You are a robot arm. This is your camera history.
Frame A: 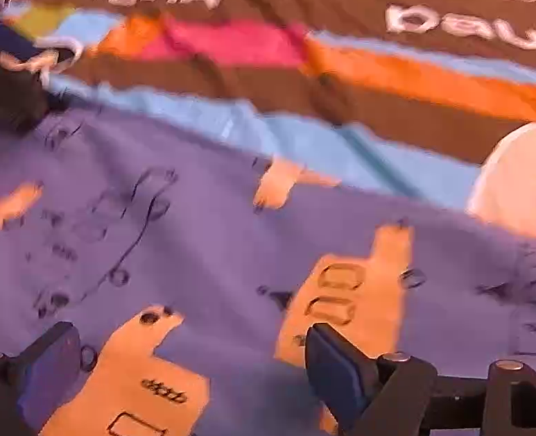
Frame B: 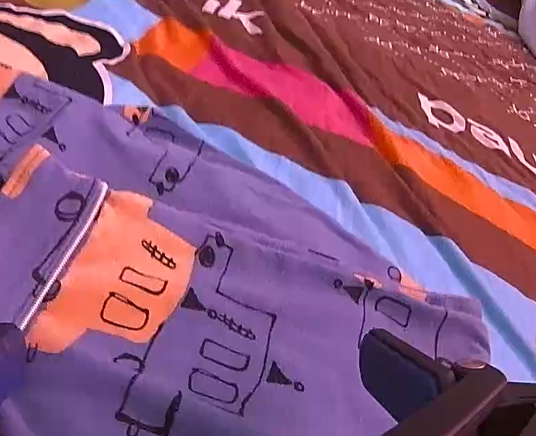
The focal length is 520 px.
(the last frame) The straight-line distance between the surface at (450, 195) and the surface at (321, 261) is 6.6 inches.
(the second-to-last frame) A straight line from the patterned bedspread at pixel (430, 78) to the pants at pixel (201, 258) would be 8.9 inches long.
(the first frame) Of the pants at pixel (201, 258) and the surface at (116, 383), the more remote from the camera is the pants at pixel (201, 258).
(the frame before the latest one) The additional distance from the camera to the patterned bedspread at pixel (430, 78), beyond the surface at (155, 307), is 6.2 inches.
